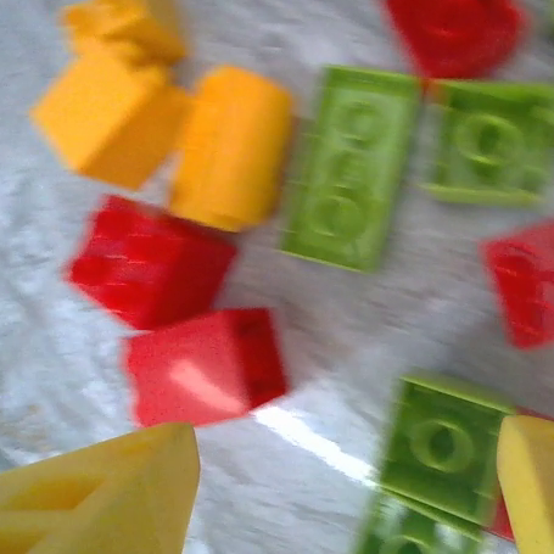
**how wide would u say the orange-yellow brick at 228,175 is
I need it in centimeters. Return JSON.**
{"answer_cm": 3.3}

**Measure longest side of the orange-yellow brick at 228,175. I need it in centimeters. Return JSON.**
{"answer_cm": 4.8}

